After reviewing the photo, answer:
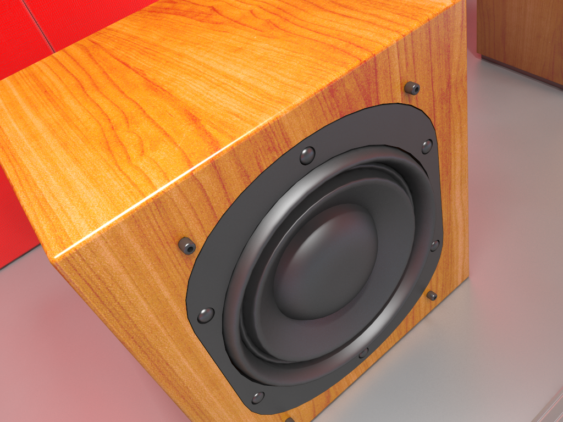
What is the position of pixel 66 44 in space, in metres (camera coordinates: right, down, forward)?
(-0.35, -0.27, 0.79)

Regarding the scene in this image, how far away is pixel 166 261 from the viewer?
32 cm

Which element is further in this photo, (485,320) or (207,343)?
(485,320)

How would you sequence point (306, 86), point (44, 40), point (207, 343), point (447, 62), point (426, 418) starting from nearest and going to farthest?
1. point (306, 86)
2. point (207, 343)
3. point (447, 62)
4. point (426, 418)
5. point (44, 40)

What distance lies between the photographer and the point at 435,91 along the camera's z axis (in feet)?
1.35

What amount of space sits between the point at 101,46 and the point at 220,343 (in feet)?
1.12

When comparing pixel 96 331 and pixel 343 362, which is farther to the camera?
pixel 96 331

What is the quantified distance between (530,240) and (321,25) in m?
0.41

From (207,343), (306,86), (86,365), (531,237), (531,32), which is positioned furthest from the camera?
(531,32)

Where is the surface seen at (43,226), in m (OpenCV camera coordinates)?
(-0.15, 0.01, 0.30)

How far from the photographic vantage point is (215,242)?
0.34 m

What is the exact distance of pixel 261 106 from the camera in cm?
34

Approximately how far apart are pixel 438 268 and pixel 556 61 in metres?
0.49

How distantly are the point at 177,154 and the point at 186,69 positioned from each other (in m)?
0.13

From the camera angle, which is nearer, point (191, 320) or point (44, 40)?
point (191, 320)

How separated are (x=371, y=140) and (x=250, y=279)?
15 cm

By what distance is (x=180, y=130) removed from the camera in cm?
34

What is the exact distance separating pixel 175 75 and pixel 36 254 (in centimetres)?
63

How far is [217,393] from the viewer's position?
42 cm

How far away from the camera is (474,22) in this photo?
109cm

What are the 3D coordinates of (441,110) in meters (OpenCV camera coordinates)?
(0.14, -0.09, 0.43)

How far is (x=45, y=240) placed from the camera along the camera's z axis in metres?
0.29

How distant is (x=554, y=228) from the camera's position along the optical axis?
2.09 feet
